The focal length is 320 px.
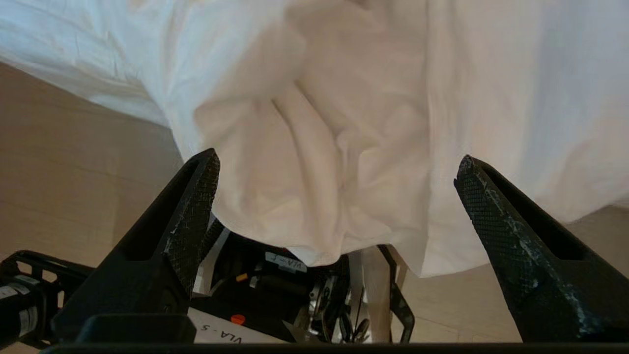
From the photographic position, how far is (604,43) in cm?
19.2

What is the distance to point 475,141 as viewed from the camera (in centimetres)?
23.8

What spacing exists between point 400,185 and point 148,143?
981mm

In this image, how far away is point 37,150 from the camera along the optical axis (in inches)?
46.17

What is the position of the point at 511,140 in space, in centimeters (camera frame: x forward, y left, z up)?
(22.9, -14.1, 2.7)

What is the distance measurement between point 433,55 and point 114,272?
0.244 meters

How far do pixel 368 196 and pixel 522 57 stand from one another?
16.3 cm

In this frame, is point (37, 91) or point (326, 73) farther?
point (37, 91)

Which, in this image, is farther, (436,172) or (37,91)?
(37,91)

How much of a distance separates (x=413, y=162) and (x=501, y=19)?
11.9cm

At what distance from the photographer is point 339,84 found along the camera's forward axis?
0.885 feet

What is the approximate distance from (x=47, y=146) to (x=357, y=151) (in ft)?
4.384

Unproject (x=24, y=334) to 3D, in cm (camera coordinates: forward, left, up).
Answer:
(47.3, 43.3, -23.1)

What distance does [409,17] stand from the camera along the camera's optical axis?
244 millimetres

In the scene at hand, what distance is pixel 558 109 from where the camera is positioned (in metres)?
0.209

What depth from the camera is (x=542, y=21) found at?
0.700ft

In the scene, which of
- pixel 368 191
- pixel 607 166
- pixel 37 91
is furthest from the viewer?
pixel 37 91

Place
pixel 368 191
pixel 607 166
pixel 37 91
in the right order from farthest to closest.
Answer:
pixel 37 91, pixel 368 191, pixel 607 166

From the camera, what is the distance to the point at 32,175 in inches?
47.28

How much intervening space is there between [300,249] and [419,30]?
0.195 m

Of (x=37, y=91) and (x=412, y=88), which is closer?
(x=412, y=88)

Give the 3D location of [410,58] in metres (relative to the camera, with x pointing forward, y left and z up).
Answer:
(0.250, -0.074, 0.094)

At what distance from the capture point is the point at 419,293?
0.965 meters
